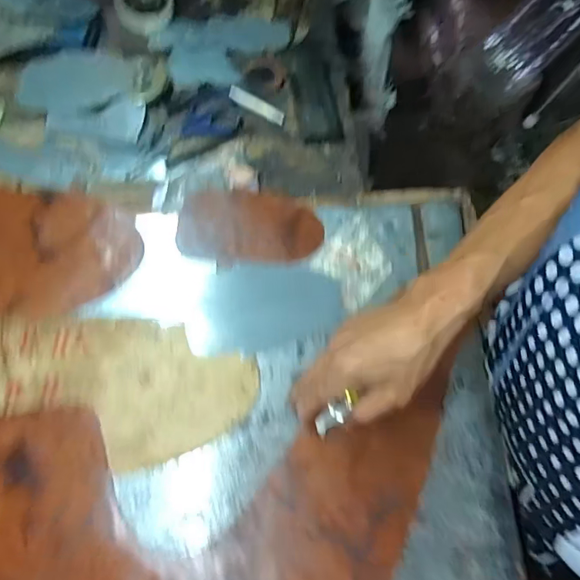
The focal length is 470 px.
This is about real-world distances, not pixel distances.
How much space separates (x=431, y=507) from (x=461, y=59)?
1.504m

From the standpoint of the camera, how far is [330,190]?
591mm

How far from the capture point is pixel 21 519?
40.8 cm

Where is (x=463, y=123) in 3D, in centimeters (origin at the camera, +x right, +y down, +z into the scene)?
(57.6, -55.6, 164.3)

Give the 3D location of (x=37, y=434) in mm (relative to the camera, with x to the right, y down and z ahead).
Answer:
(-249, 142, 440)

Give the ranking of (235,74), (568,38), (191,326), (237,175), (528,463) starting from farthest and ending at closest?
(568,38), (235,74), (237,175), (191,326), (528,463)

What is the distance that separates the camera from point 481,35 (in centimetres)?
165.0

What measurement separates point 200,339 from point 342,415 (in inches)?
6.97

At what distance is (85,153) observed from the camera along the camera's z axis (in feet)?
1.949

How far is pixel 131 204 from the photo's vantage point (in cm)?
55.5

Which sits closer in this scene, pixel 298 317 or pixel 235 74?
pixel 298 317

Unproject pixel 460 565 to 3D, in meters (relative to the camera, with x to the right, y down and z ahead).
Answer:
(0.147, 0.241, 0.411)

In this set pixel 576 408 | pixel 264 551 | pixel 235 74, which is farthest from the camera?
pixel 235 74

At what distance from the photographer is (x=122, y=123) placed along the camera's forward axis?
608 millimetres

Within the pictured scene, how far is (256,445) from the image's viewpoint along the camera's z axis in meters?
0.447

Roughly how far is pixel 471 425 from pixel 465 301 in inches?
6.22

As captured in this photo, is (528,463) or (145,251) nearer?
(528,463)

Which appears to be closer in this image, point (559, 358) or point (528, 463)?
point (559, 358)

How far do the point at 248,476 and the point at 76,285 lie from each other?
278 millimetres

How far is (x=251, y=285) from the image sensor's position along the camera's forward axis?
0.514m

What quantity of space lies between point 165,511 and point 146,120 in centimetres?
47.7

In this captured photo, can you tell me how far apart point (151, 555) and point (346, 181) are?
1.508 ft

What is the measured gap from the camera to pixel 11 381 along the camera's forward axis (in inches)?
18.12
